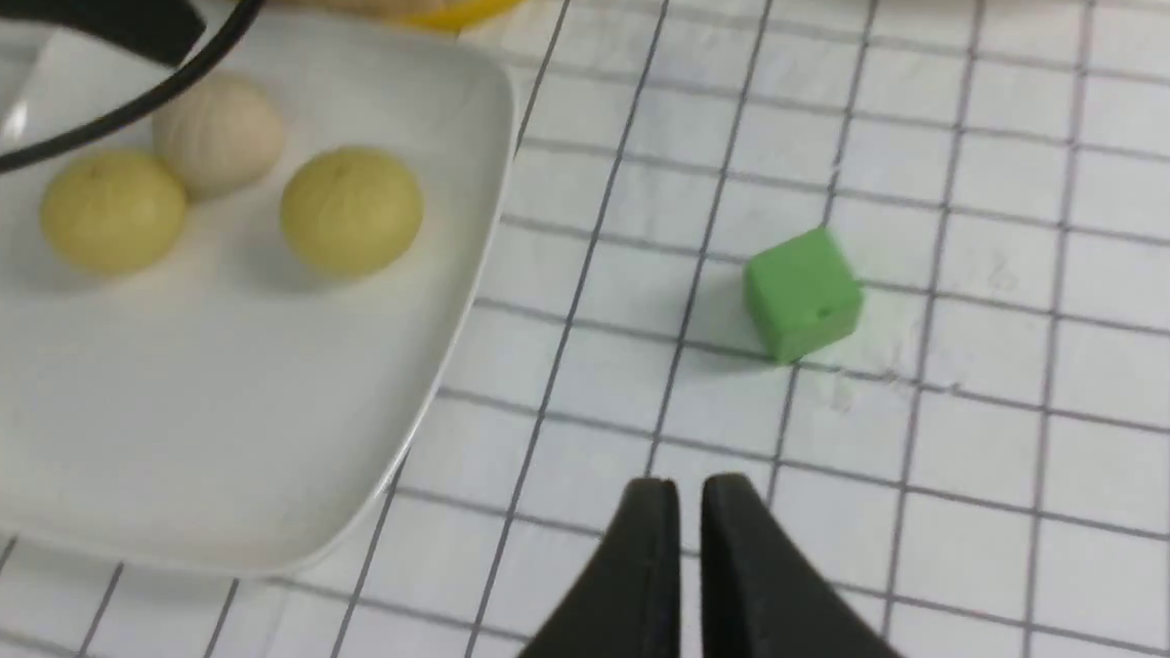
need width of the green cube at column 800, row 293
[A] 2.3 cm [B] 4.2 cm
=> [B]
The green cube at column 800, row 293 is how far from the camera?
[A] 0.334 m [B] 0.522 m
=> [A]
